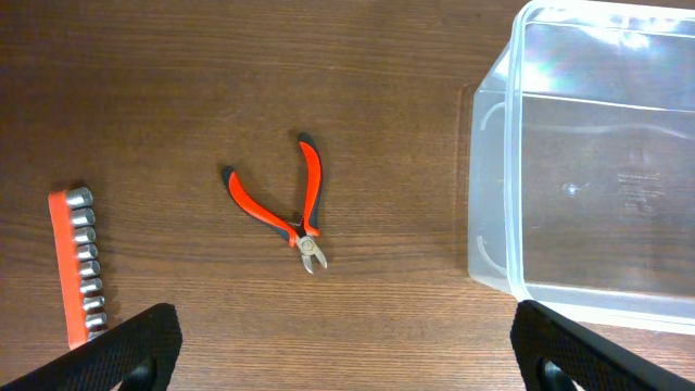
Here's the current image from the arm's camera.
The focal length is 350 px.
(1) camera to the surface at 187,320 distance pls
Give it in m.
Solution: 0.268 m
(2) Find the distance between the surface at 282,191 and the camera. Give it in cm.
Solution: 28.6 cm
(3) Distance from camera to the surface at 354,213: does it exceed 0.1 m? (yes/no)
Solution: Yes
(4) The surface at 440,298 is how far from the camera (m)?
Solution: 0.276 m
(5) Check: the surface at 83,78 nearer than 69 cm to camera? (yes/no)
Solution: Yes
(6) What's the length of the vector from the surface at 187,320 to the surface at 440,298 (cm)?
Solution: 19.6 cm
